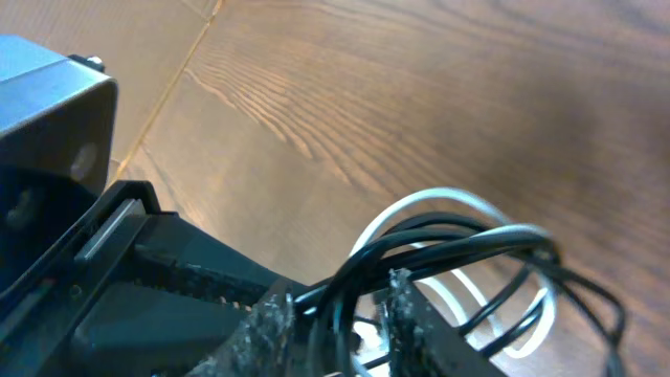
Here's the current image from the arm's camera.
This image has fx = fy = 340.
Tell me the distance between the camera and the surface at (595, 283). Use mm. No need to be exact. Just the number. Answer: 221
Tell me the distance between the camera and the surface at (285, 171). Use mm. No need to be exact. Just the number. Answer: 449
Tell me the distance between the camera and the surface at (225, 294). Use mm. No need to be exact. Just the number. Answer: 116
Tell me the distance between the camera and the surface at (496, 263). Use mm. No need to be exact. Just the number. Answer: 265
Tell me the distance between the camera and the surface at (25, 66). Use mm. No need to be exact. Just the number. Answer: 68
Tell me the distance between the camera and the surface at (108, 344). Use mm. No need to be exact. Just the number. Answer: 85
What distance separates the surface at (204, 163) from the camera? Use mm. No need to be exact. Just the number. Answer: 576
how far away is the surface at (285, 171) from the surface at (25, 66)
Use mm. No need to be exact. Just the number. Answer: 381
